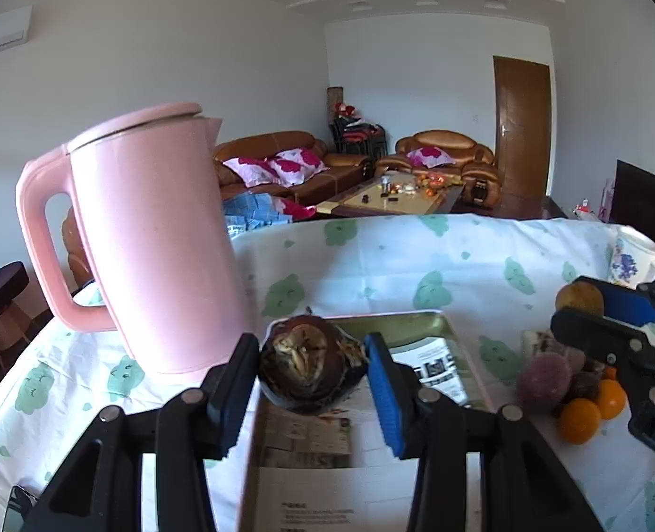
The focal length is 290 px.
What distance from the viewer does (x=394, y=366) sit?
0.305 feet

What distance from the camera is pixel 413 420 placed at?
71mm

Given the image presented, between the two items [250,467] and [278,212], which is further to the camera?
[278,212]

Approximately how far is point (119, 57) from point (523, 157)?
482.8 centimetres

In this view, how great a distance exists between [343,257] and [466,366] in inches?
8.10

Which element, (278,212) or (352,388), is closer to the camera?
(352,388)

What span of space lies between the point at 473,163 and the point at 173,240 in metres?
3.696

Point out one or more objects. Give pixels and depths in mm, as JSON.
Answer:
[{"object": "tablecloth", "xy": [414, 257], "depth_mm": 357}, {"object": "smooth pink kettle", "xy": [149, 238], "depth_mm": 177}, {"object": "fuzzy purple fruit", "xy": [544, 384], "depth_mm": 155}]

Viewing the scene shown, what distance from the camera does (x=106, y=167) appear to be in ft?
0.468

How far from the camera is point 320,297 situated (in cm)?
33.2

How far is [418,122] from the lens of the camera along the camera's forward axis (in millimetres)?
3699

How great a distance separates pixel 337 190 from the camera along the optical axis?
278.3 centimetres

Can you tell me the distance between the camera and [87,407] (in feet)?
0.585

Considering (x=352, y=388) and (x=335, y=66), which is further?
(x=335, y=66)

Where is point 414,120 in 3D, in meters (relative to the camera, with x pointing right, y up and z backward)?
(1.295, 2.119, -3.710)

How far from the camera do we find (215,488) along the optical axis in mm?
141

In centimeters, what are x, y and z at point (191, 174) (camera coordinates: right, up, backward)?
(-10.0, 6.8, -18.9)

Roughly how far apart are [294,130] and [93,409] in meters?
3.853
